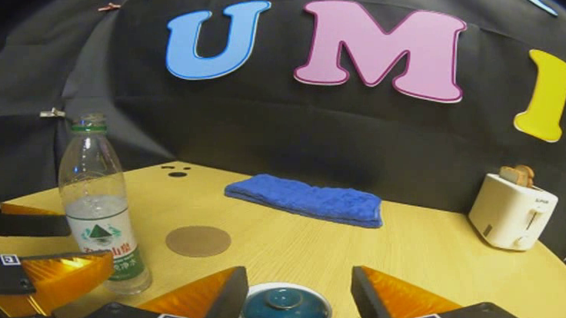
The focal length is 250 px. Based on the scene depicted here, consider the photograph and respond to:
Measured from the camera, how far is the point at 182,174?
0.689 metres

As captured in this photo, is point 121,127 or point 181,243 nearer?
point 181,243

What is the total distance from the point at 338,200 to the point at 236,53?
516mm

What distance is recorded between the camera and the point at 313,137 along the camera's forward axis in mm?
620

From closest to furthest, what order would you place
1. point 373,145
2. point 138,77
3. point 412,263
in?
point 412,263 → point 373,145 → point 138,77

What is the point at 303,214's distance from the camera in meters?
0.481

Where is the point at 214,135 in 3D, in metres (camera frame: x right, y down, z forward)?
(-0.207, -0.083, 0.725)

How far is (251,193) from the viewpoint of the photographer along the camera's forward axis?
540mm

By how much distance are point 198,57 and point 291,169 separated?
0.478 m

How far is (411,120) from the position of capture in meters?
0.516

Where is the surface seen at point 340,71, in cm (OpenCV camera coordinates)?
(13.1, -23.8, 54.1)

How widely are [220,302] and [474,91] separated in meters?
0.636

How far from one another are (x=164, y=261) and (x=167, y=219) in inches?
5.52

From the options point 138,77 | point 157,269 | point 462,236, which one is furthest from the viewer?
point 138,77

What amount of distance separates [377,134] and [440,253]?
338 mm

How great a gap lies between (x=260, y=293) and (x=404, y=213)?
0.458 m

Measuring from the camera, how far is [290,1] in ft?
1.758

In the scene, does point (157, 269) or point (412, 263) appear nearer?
point (157, 269)

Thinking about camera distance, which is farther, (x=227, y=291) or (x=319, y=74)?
(x=319, y=74)

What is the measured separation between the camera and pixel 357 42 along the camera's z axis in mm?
506

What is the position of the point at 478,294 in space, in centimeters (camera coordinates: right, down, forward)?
(26.8, 20.5, 20.7)

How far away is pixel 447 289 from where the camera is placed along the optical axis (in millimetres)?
233

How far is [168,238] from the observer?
1.083 feet
